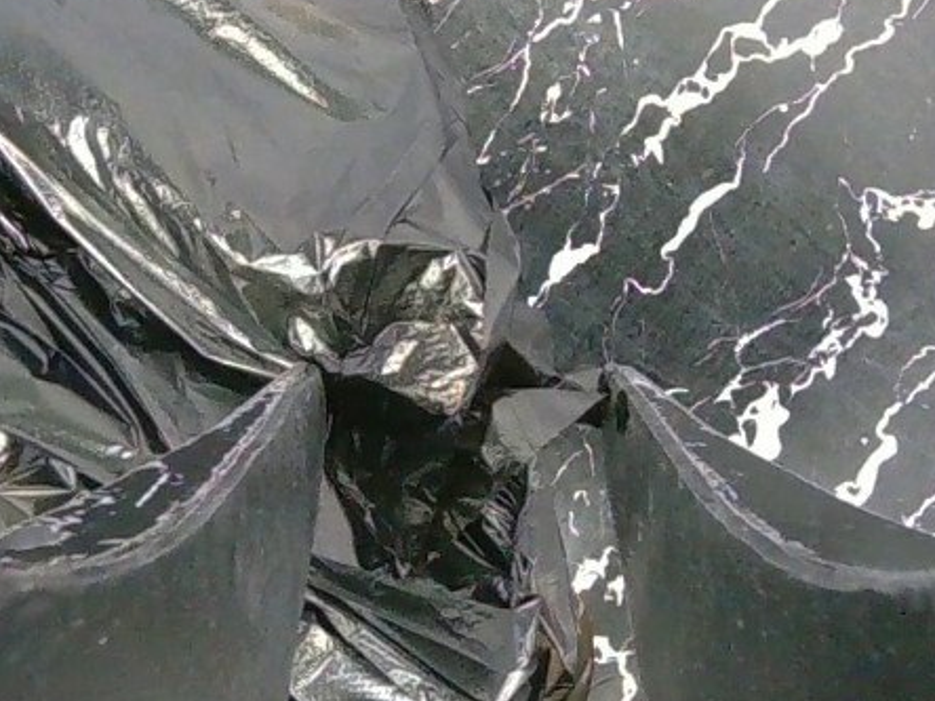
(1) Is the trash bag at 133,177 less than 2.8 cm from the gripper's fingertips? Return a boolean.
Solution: False
